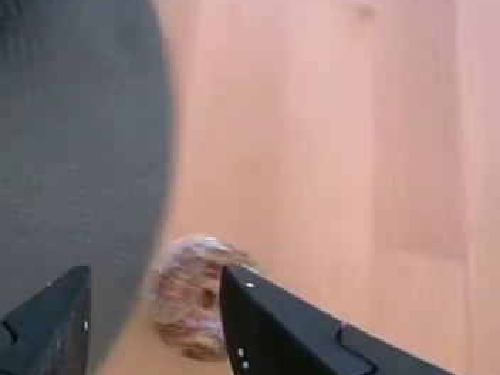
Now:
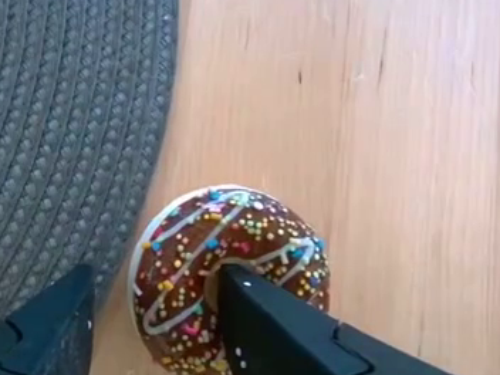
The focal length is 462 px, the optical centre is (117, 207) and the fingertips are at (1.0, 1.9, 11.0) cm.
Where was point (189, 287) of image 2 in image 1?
[184, 296]
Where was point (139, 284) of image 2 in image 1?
[155, 295]
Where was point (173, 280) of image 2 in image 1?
[176, 292]
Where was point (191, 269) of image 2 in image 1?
[185, 285]
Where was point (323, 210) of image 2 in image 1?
[267, 254]
